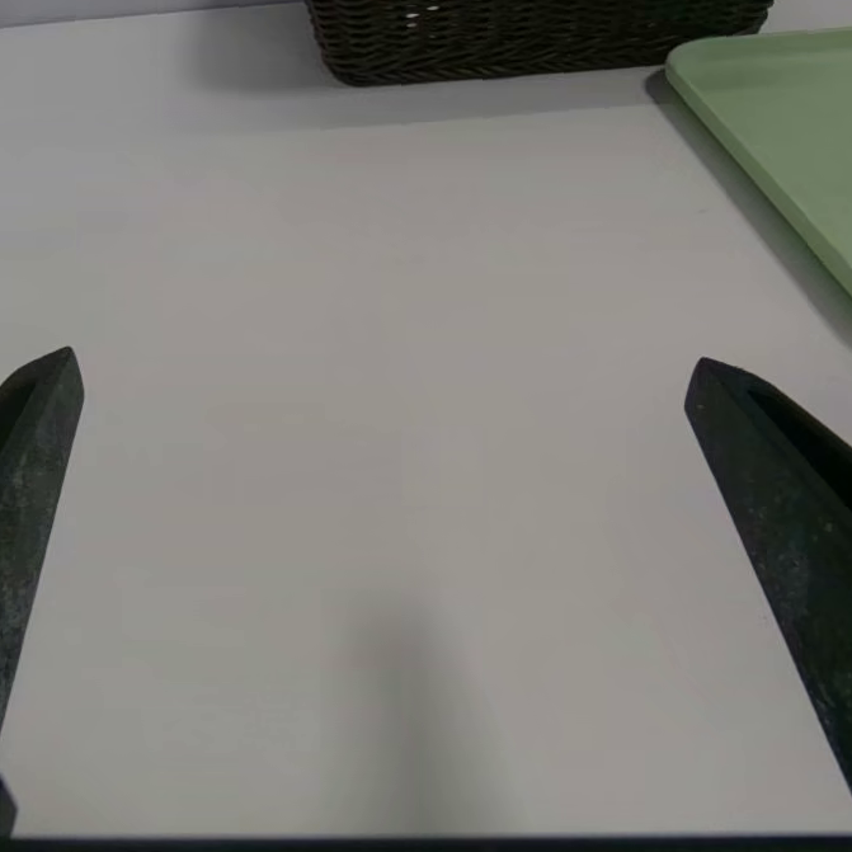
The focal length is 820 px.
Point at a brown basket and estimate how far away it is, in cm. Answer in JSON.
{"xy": [436, 9], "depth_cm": 41.4}
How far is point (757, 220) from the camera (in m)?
0.322
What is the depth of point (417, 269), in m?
0.315
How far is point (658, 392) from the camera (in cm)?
25.4
